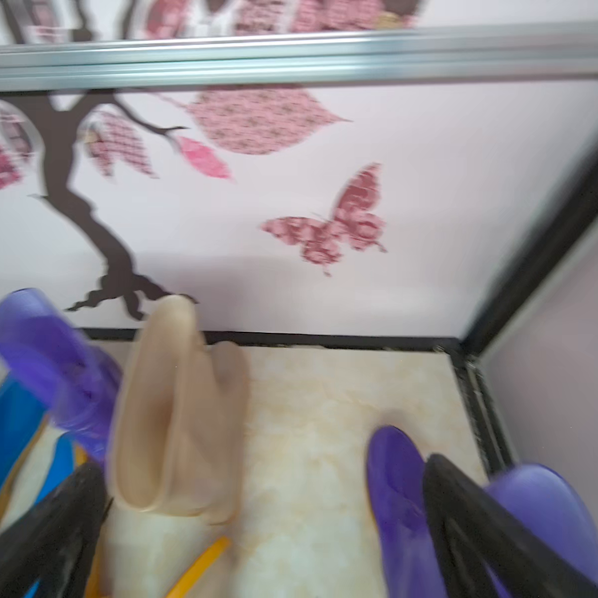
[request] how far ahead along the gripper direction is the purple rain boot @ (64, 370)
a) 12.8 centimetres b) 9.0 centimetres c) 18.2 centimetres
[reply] c) 18.2 centimetres
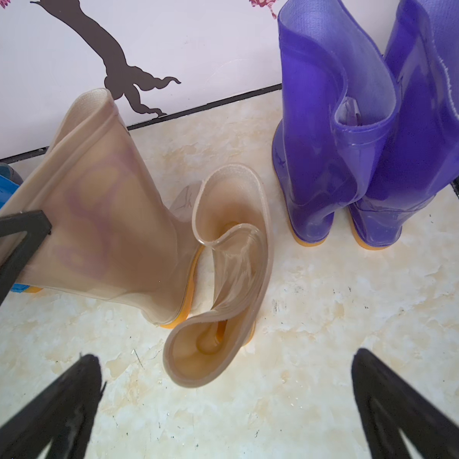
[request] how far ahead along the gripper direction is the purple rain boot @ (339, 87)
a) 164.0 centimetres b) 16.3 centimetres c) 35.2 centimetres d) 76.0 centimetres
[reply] b) 16.3 centimetres
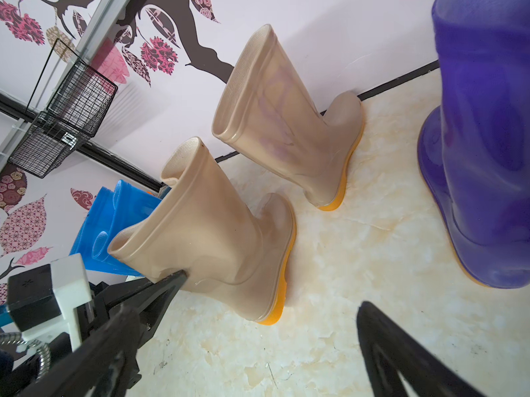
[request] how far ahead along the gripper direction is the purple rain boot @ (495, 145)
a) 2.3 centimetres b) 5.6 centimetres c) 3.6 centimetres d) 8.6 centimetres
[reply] d) 8.6 centimetres
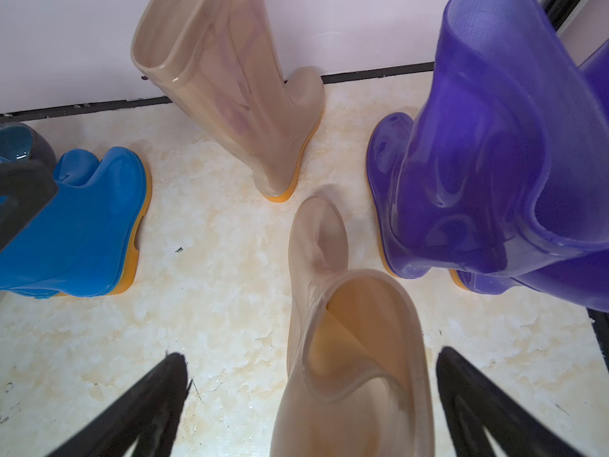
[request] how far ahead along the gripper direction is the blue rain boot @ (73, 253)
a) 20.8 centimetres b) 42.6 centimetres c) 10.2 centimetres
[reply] a) 20.8 centimetres
